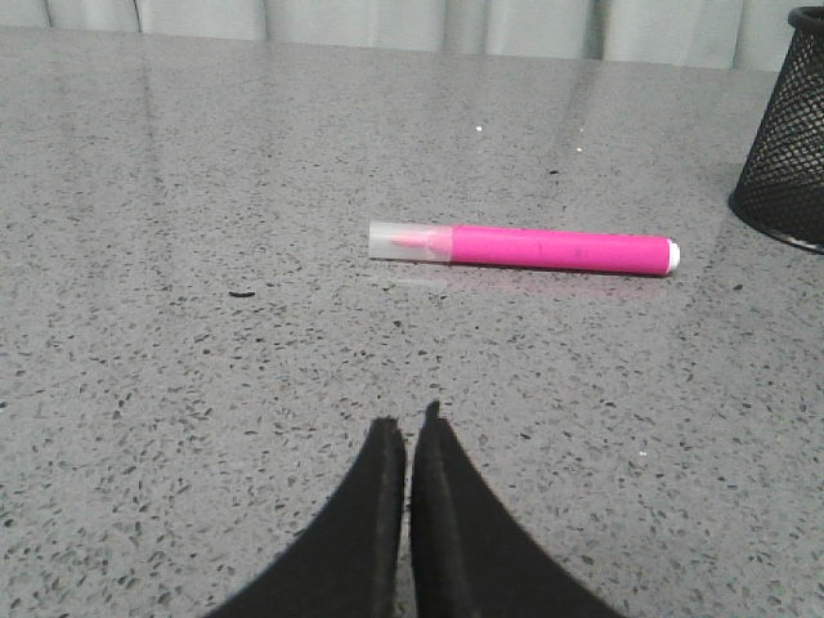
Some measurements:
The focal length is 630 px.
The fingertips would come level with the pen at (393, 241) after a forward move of 16.0 centimeters.
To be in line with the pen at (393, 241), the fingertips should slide 0.6 centimeters left.
